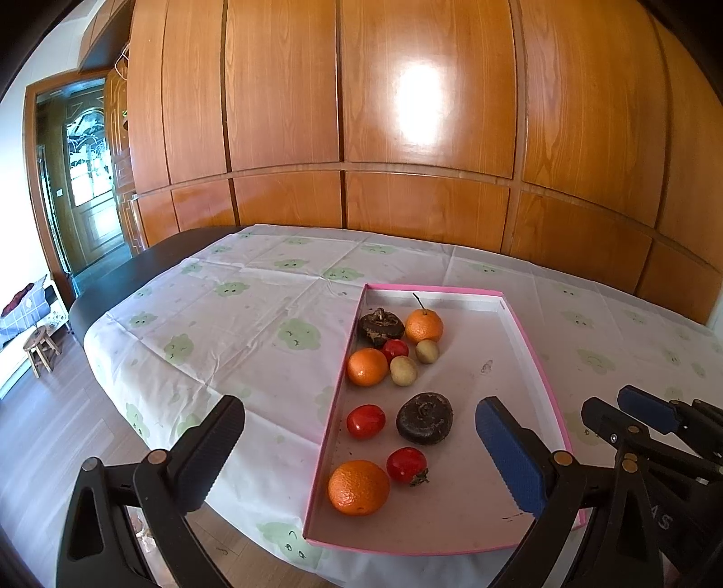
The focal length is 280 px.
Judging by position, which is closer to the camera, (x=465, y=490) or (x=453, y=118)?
(x=465, y=490)

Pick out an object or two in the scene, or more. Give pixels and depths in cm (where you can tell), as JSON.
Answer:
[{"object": "door", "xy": [91, 181]}, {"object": "white cloth", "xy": [253, 326], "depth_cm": 33.5}, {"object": "worktop", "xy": [149, 263], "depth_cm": 56.8}, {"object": "pink-edged tray", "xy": [536, 362], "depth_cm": 22.7}]

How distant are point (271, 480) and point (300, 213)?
0.638 meters

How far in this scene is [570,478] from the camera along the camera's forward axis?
4.7 cm

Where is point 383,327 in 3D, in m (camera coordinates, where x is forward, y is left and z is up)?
(0.283, -0.026, -0.012)

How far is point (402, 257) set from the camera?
1.599 feet

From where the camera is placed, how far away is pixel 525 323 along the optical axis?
32.8cm

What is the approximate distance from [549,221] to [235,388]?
0.612 m

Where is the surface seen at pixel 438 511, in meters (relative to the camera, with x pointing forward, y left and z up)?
(0.150, -0.055, -0.134)

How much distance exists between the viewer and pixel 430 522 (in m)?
0.144

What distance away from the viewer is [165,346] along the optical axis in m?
0.301

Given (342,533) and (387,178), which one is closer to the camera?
(342,533)

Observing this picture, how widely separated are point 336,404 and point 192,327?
251mm

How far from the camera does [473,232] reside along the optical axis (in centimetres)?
53.5

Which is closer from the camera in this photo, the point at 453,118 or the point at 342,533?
the point at 342,533

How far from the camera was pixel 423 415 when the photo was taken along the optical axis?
0.637 feet

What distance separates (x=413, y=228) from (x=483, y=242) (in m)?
0.157

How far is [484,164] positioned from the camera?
0.449 m
